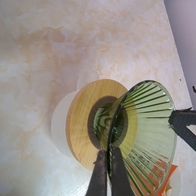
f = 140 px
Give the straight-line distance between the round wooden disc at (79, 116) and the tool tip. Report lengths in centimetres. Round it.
6 centimetres

